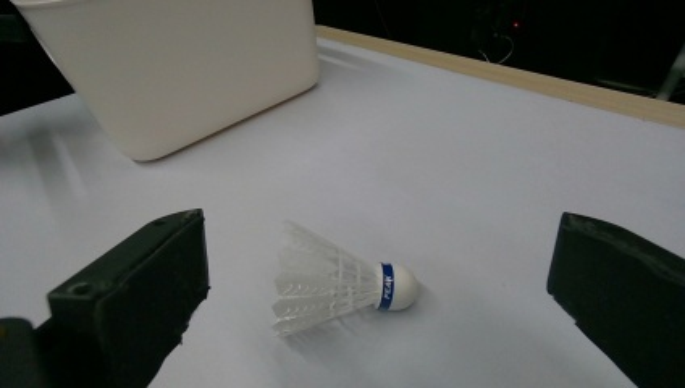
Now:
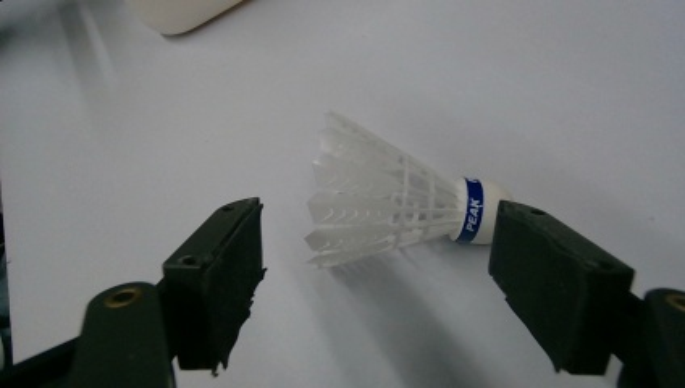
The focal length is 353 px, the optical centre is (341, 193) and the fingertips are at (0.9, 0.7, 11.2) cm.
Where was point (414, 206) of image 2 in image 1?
[347, 282]
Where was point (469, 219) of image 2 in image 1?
[385, 290]
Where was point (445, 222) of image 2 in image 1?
[369, 293]
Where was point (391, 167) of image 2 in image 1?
[330, 255]
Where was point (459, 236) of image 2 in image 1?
[380, 304]
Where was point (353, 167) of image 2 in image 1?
[304, 255]
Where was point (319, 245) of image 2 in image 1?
[281, 312]
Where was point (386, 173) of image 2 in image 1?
[327, 260]
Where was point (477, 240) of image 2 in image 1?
[393, 306]
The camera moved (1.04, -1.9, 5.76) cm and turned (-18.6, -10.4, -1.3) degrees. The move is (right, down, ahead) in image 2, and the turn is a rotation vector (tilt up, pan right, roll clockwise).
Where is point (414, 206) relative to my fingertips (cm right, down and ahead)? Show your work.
Same point in image 1: (347, 282)
Lens distortion: small
With the camera's turn undone = (347, 282) rotated by (18.6, 10.4, 1.3) degrees = (411, 167)
Shift in y = 167 - 206 = -39 px
Pixels from centre = 167 - 193 = -26 px
Depth = (focal length · move down - pixels from centre · move ahead) / shift = (353 · (-1.9) - (-26) · 5.76) / (-39) = (-670.7 - (-149.76)) / (-39) = -520.94 / (-39) = 13.4 cm
Right of the camera = (x - centre x) · depth / focal length = (414 - 341) · 13.4 / 353 = 2.8 cm
Down from the camera = (y - centre y) · depth / focal length = (206 - 193) · 13.4 / 353 = 0.5 cm
From the fingertips = (right, down, depth) - fingertips = (2.8, 0.5, 13.4) - (0.9, 0.7, 11.2) = (1.9, -0.2, 2.2) cm
Is that point where the fingertips would close? no
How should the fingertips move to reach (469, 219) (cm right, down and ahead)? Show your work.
Same point in image 1: (385, 290)
Lens distortion: small
With the camera's turn undone = (385, 290) rotated by (18.6, 10.4, 1.3) degrees = (449, 176)
Shift in y = 176 - 219 = -43 px
Pixels from centre = 176 - 193 = -17 px
Depth = (focal length · move down - pixels from centre · move ahead) / shift = (353 · (-1.9) - (-17) · 5.76) / (-43) = (-670.7 - (-97.92)) / (-43) = -572.78 / (-43) = 13.3 cm
Right of the camera = (x - centre x) · depth / focal length = (469 - 341) · 13.3 / 353 = 4.8 cm
Down from the camera = (y - centre y) · depth / focal length = (219 - 193) · 13.3 / 353 = 1.0 cm
From the fingertips = (right, down, depth) - fingertips = (4.8, 1.0, 13.3) - (0.9, 0.7, 11.2) = (3.9, 0.3, 2.1) cm
Is that point where the fingertips would close? no
